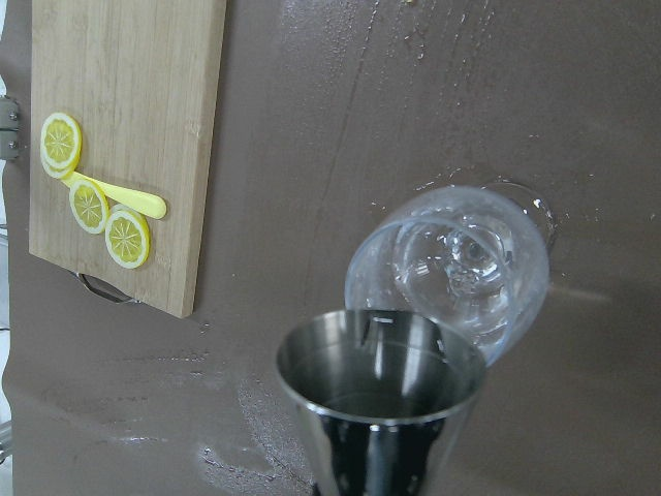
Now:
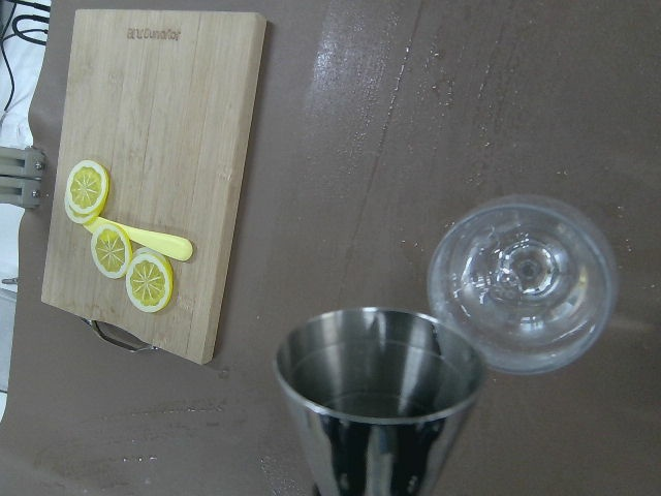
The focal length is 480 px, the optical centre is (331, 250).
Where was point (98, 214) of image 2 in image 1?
[74, 169]
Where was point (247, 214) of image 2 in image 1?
[219, 171]
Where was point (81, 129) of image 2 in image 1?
[50, 79]
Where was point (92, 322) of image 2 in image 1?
[79, 275]
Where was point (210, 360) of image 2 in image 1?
[190, 313]
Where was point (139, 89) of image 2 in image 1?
[104, 36]
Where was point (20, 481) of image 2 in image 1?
[29, 415]
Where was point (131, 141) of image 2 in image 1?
[100, 92]
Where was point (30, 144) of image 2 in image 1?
[3, 93]
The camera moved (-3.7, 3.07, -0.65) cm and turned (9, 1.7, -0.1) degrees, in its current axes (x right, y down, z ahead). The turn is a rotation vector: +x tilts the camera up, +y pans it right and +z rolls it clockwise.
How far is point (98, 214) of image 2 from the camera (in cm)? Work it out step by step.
In image 1: (74, 169)
Lens distortion: small
With the camera's turn undone = (74, 169) rotated by (-9, -1.7, 0.1) degrees = (59, 244)
Disparity in x = 59 - 98 = -39 px
Pixels from centre = 59 - 331 = -272 px
Depth = (focal length * move right - pixels from centre * move ahead) / disparity = (480 * (-3.7) - (-272) * (-0.65)) / (-39) = (-1776 - 176.8) / (-39) = -1952.8 / (-39) = 50.1 cm
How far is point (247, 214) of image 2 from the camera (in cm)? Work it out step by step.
In image 1: (219, 171)
Lens distortion: small
With the camera's turn undone = (219, 171) rotated by (-9, -1.7, 0.1) degrees = (206, 247)
Disparity in x = 206 - 247 = -41 px
Pixels from centre = 206 - 331 = -125 px
Depth = (focal length * move right - pixels from centre * move ahead) / disparity = (480 * (-3.7) - (-125) * (-0.65)) / (-41) = (-1776 - 81.25) / (-41) = -1857.25 / (-41) = 45.3 cm
